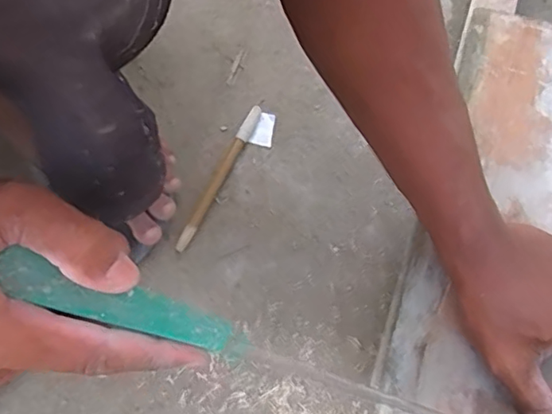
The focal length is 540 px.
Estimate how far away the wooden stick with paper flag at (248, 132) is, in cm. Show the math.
Endpoints: (263, 112), (181, 252)
Real size ≈ 14.0 cm
Apparent size = sqrt((263 - 181)^2 + (252 - 112)^2) = 162 px
Depth = focal length * real size / apparent size = 540 * 14.0 / 162 = 46.7 cm
